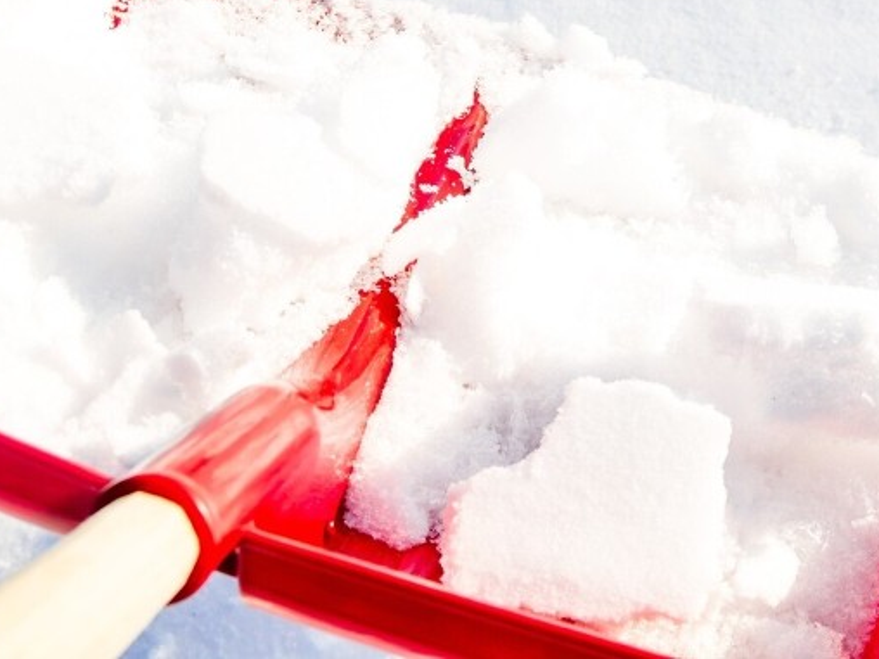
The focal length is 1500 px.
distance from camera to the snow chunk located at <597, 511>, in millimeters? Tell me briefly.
About 590mm.
